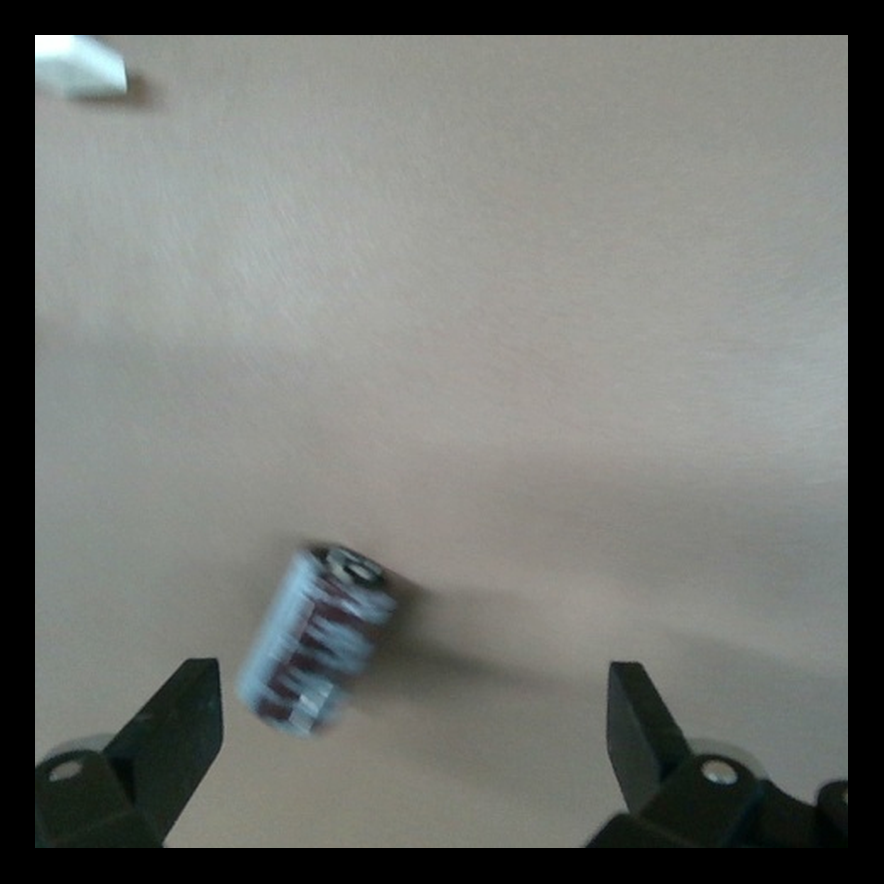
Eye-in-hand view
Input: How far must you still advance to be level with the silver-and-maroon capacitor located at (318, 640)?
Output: 0.014 m
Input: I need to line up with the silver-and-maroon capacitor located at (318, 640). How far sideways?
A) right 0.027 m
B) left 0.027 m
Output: B) left 0.027 m
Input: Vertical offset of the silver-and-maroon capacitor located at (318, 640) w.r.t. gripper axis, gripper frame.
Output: Up 0.009 m
